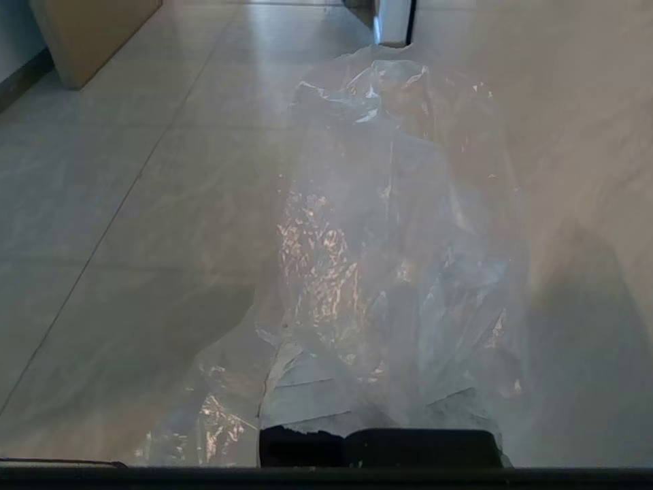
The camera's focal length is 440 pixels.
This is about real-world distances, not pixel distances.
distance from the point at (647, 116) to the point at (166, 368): 5 feet
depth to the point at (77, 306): 3 feet
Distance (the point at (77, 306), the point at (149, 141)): 2 feet
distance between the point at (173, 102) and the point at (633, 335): 5 feet
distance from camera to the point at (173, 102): 5 feet
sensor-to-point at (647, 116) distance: 4 feet
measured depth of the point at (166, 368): 3 feet
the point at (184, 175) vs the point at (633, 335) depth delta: 1 foot
